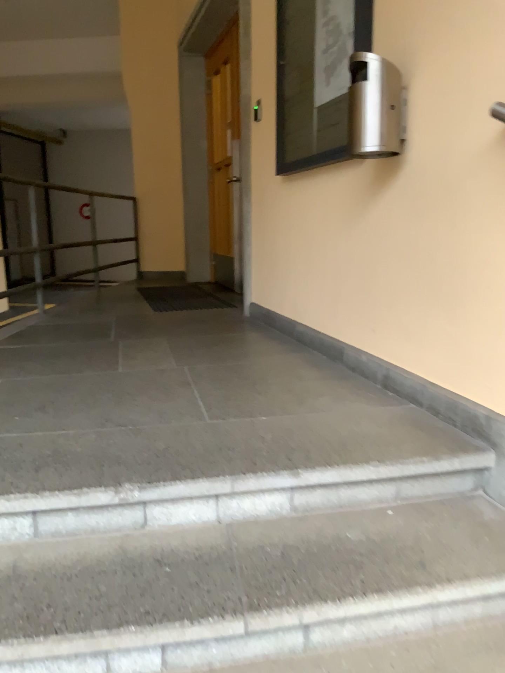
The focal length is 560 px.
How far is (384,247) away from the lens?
216cm

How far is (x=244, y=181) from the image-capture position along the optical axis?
373cm

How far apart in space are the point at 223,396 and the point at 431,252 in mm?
888

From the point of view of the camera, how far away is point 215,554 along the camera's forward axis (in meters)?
1.34

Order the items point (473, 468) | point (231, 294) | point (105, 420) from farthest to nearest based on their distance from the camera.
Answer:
point (231, 294) > point (105, 420) > point (473, 468)

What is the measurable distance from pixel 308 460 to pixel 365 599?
41cm

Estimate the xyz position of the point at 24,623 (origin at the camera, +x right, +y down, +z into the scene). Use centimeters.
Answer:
(-46, 59, 113)

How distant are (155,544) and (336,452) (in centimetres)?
54

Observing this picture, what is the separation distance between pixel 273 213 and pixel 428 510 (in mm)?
2343

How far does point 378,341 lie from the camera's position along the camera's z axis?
2250 mm

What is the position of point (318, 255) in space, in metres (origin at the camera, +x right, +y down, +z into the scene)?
(0.33, -0.37, 2.79)

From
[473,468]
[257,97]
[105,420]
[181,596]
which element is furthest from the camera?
[257,97]

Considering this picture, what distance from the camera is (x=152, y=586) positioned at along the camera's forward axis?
1229 mm

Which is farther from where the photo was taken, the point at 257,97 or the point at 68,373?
the point at 257,97

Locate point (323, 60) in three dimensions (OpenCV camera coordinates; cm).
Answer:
(32, -118, 247)

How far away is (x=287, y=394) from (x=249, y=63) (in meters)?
2.39

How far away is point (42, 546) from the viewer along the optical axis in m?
1.36

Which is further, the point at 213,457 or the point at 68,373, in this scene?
the point at 68,373

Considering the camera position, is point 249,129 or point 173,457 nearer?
point 173,457

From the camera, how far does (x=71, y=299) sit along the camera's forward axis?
4.68 metres

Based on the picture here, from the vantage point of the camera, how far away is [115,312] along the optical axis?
399 cm

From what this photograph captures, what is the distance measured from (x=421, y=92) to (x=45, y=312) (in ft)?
10.0

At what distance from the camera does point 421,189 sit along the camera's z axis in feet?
6.20
